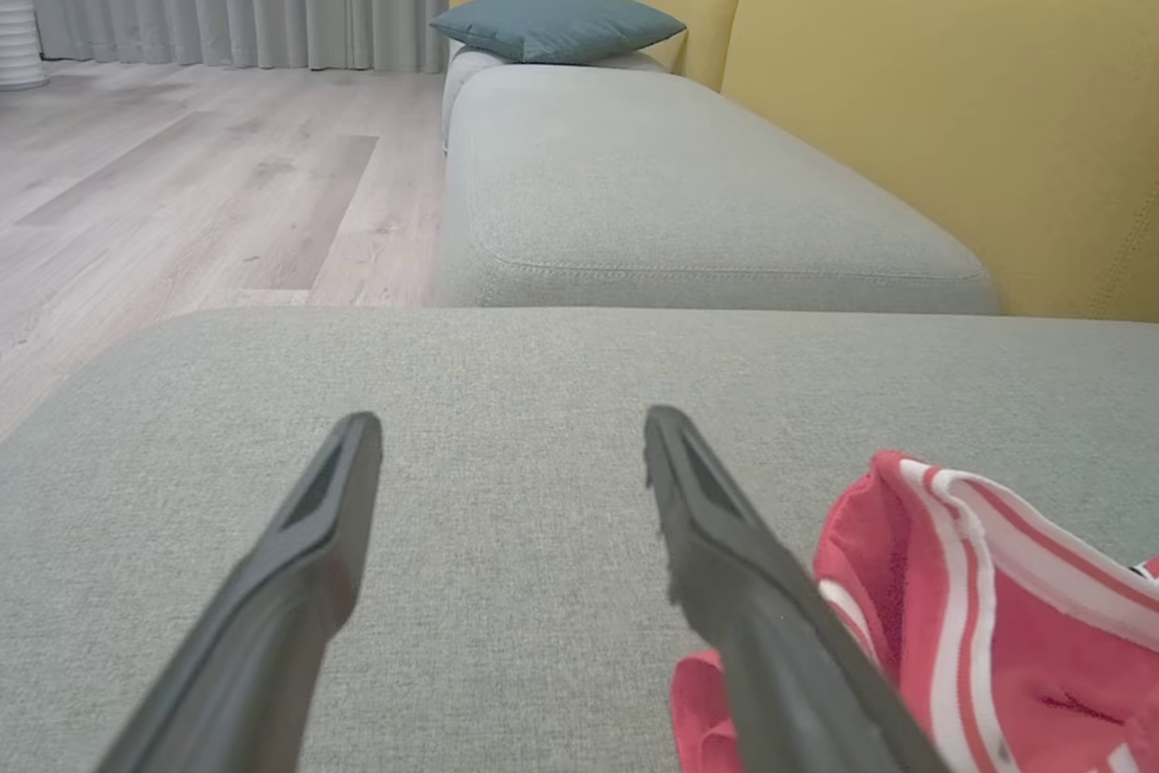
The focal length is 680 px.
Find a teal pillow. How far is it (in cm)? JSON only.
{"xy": [557, 22], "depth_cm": 157.8}
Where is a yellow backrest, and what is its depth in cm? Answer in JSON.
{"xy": [1079, 92], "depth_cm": 63.0}
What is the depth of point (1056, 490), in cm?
30.0
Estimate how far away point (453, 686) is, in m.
0.220
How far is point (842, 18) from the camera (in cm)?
104.9
